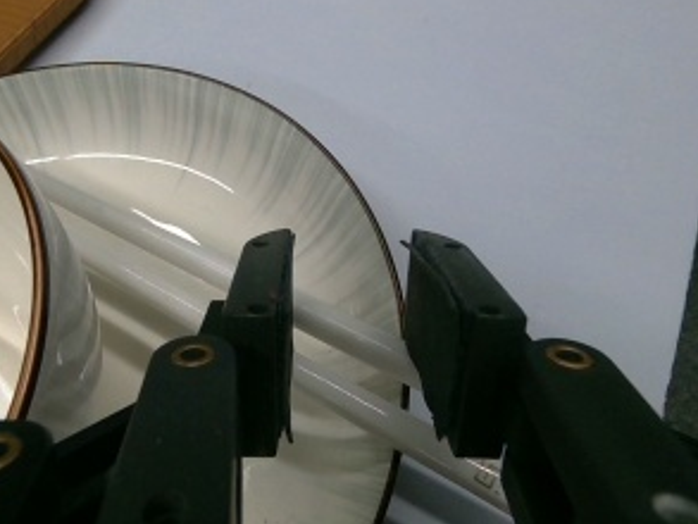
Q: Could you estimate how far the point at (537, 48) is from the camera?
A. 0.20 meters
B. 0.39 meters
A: A
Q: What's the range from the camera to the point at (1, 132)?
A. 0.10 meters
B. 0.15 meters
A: B
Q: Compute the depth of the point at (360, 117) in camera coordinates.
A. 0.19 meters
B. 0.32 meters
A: A
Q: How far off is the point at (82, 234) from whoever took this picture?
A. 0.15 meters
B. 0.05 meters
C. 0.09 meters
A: A
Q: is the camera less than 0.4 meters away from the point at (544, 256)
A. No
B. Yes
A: B
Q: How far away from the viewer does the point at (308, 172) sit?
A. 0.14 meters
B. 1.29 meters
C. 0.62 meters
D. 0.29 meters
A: A
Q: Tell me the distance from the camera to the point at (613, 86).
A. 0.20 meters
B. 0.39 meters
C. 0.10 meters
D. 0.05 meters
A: A
